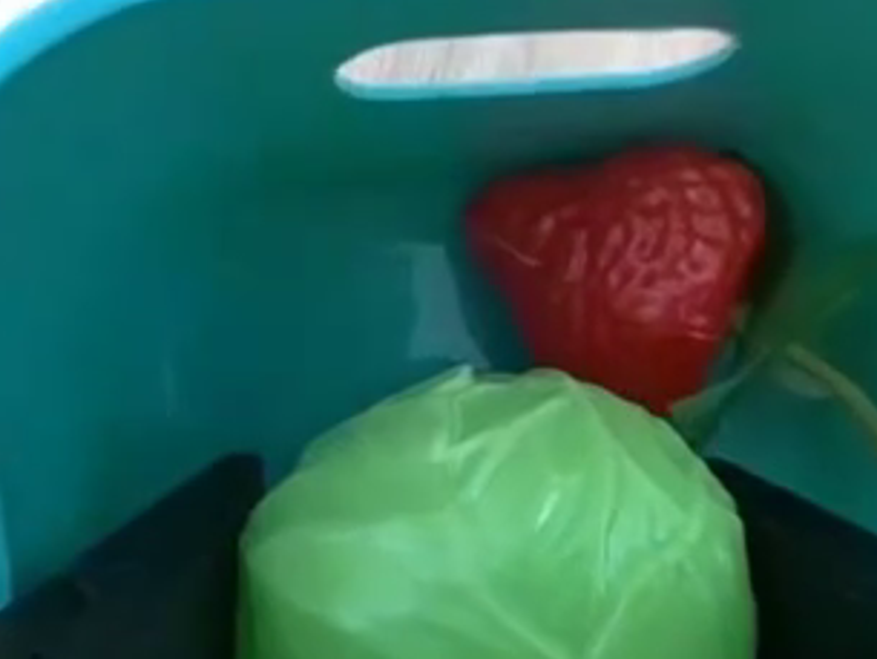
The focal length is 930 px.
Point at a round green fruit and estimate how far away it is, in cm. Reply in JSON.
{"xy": [490, 574], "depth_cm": 7.1}
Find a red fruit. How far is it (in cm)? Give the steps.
Location: (619, 269)
Opposite edges: (478, 196), (744, 306)
Size in the image = sqrt((744 - 478)^2 + (306 - 196)^2) = 288 px
Physical size ≈ 3.1 cm
Depth = focal length * physical size / size in the image = 930 * 3.1 / 288 = 10.0 cm
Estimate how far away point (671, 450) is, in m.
0.081
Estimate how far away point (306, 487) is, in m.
0.080
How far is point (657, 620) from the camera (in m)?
0.072
